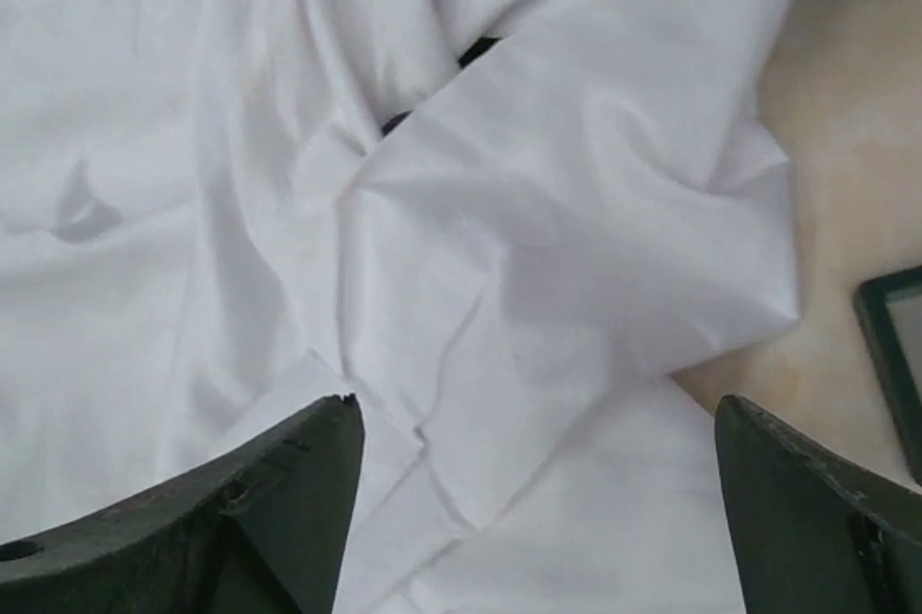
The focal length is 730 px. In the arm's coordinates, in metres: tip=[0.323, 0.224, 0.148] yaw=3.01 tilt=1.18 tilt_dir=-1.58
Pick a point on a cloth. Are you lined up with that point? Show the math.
Cloth: pixel (153, 254)
Where the gripper would land if it went straight down: (630, 455)
Offset right in the image ≈ -0.222 m
Offset up in the image ≈ 0.099 m
Image right, in the arm's axes = (cos(yaw), sin(yaw)) = (cos(3.01), sin(3.01)) = (-0.991, 0.131)
Image up, in the arm's axes = (-sin(yaw), cos(yaw)) = (-0.131, -0.991)
Move = offset right · image right + offset up · image up = -0.222 · (-0.991, 0.131) + 0.099 · (-0.131, -0.991) = (0.207, -0.127) m
New position = tip + move = (0.323, 0.224) + (0.207, -0.127) = (0.530, 0.097) m
Length of the move = √(0.207² + (-0.127)²) = 0.243 m
Lined up (within 0.02 m)? 0.243 ≥ 0.02, so no
